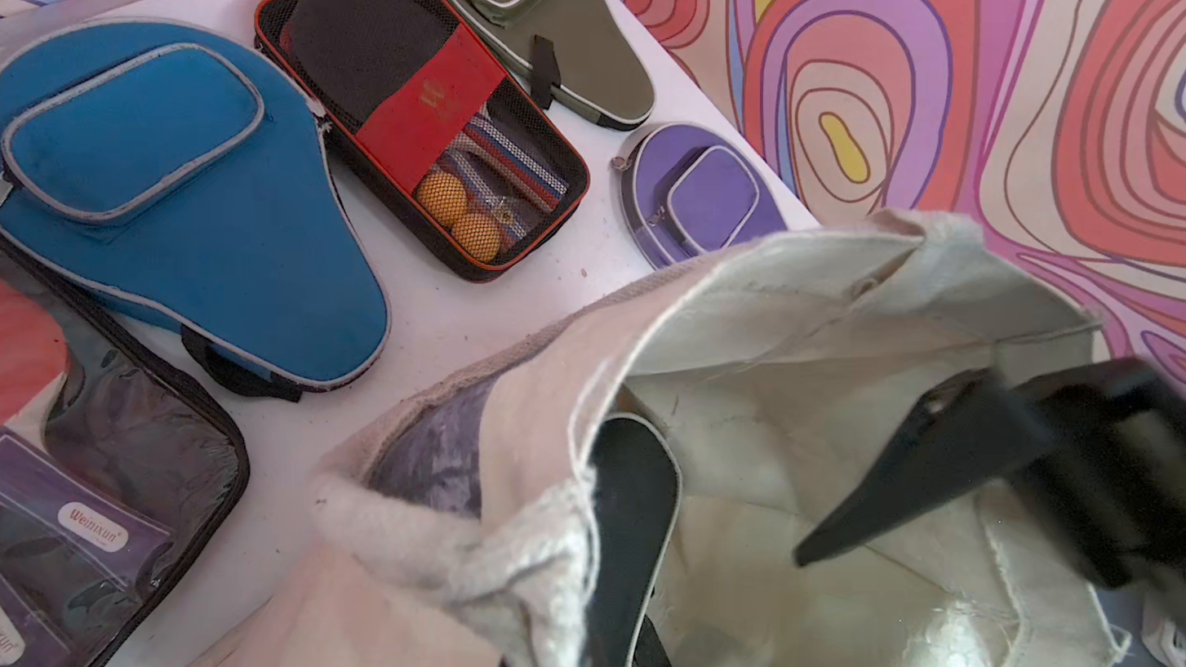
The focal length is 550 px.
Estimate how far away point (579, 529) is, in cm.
8.2
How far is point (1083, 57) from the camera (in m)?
0.494
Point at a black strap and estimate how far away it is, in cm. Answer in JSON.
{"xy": [224, 371], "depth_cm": 35.4}
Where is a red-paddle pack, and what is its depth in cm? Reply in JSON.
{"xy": [2, 473], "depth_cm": 28.4}
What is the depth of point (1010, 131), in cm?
55.8
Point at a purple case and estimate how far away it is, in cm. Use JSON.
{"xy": [698, 201], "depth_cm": 55.4}
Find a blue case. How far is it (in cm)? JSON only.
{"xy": [143, 153], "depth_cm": 35.3}
